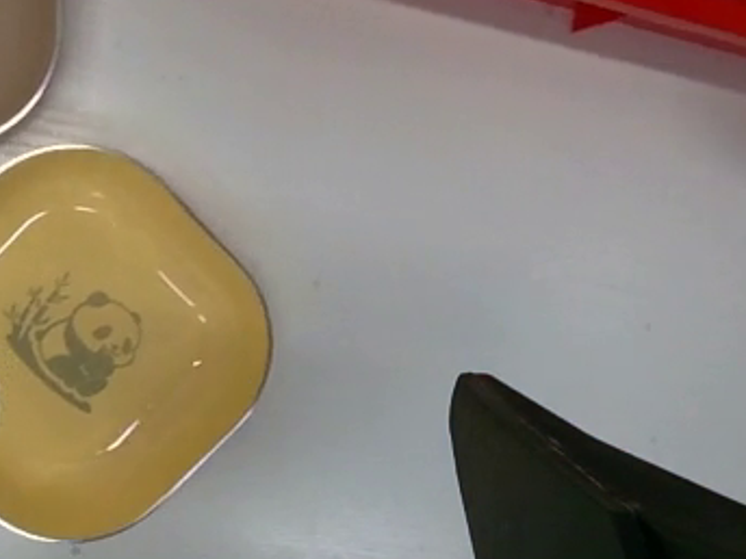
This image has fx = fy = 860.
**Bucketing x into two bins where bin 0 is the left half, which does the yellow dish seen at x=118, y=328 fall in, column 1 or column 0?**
Column 0

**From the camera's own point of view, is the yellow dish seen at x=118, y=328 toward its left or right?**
Left

